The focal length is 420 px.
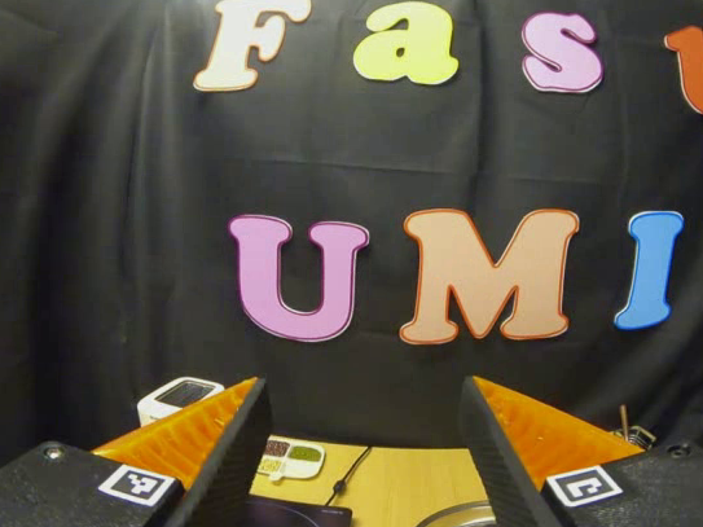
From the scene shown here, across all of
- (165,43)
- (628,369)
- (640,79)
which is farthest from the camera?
(165,43)

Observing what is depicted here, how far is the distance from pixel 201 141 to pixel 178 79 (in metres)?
0.22

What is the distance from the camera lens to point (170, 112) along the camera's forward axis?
86.9cm

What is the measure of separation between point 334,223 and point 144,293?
498 mm

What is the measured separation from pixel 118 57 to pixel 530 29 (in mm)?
995

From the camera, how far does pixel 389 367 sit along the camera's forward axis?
33.12 inches

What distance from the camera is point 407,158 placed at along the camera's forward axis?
0.77 meters

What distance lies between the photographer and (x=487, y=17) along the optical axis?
2.332 feet

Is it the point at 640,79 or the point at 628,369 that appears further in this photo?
the point at 628,369

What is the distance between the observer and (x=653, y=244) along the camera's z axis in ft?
2.23

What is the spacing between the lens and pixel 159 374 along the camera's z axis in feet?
3.04

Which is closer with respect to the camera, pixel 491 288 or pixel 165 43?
pixel 491 288

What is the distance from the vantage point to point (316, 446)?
2.862 feet

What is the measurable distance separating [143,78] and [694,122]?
1.35 meters

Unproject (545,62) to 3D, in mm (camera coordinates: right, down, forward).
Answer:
(407, -457, 692)

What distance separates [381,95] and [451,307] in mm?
507

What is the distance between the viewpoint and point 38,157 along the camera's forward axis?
2.067 feet

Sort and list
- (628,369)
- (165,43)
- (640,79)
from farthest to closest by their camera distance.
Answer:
1. (165,43)
2. (628,369)
3. (640,79)

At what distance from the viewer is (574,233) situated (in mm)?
718

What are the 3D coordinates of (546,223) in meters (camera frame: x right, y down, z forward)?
(0.372, -0.076, 0.723)

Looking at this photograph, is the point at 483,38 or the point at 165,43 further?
the point at 165,43

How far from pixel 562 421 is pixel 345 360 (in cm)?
76.2

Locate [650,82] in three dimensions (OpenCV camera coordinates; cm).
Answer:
(64.6, -40.7, 63.1)
